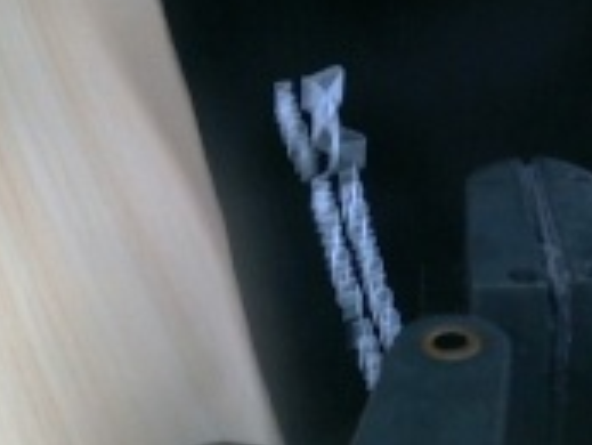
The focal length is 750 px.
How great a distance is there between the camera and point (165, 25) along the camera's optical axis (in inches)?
5.57

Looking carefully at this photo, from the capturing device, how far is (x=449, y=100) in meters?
0.13

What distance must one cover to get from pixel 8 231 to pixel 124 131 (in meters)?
0.02

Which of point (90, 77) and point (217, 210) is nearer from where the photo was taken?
point (217, 210)

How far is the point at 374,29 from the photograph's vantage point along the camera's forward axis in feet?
0.46

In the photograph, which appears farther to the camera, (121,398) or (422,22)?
(422,22)

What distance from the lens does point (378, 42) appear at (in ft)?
0.45

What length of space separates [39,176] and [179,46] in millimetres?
32

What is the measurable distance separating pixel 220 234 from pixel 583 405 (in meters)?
0.07

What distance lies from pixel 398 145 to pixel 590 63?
39mm

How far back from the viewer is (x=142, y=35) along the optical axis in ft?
0.47

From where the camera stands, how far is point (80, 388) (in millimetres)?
115

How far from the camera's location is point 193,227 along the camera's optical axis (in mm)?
124

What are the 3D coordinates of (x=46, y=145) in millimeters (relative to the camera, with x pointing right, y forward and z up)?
(-41, 136, 13)

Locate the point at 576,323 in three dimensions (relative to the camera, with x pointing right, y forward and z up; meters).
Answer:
(0.026, 0.066, -0.009)

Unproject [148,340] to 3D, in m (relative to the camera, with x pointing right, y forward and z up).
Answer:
(-0.021, 0.117, -0.017)

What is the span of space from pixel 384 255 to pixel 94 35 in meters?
0.07

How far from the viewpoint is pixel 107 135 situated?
0.14 m

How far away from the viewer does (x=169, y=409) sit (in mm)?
112
